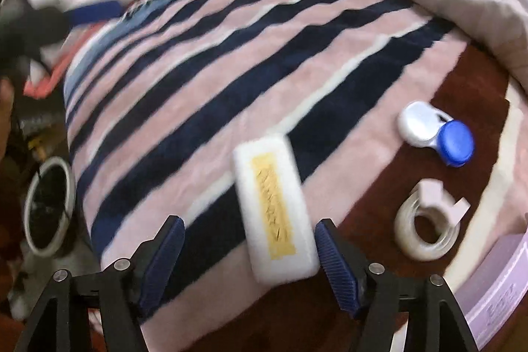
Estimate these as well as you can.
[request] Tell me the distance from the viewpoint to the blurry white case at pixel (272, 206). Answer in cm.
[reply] 11.8 cm
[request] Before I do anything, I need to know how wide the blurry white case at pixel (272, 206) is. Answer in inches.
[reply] 1.4 in
